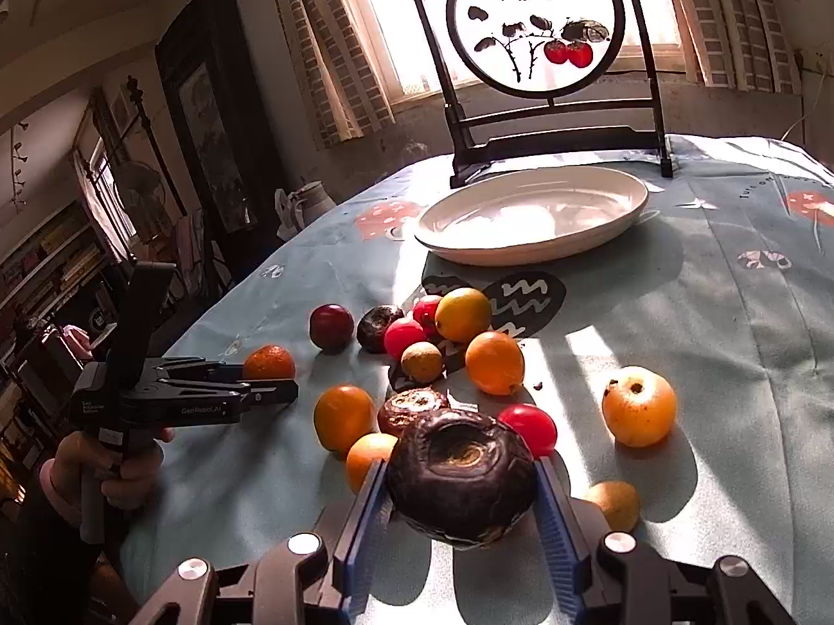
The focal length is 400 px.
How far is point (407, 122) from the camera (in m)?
1.214
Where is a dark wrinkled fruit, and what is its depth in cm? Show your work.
Location: (460, 470)
Endpoints: (397, 443), (525, 511)
Size in the image = sqrt((525 - 397)^2 + (511 - 443)^2) = 145 px
Real size: about 4.2 cm
Depth = focal length * real size / size in the image = 400 * 4.2 / 145 = 11.6 cm
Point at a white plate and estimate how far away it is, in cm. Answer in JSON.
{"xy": [538, 215], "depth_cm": 42.2}
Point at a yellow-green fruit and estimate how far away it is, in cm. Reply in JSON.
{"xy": [617, 498], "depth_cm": 14.4}
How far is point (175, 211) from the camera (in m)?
1.746
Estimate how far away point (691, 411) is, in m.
0.184
